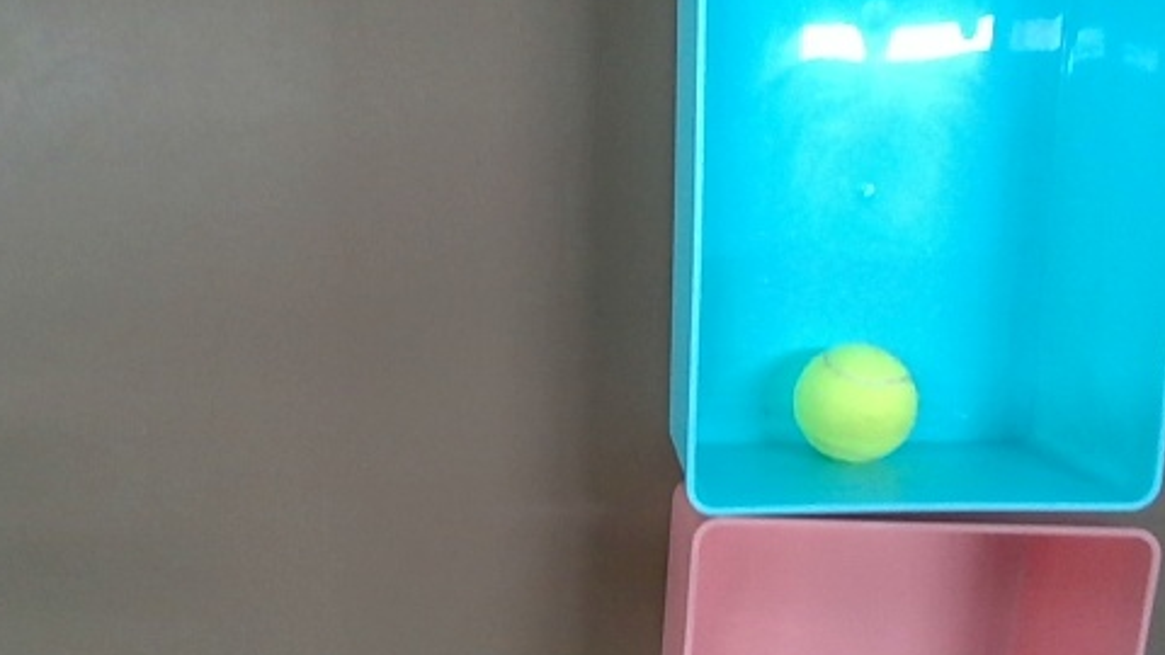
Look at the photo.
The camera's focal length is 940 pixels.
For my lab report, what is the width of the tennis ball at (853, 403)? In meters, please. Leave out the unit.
0.06
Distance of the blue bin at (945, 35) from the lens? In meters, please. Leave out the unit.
0.53
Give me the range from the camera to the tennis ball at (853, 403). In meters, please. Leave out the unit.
0.51
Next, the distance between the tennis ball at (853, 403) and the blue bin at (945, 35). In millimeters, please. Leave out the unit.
220
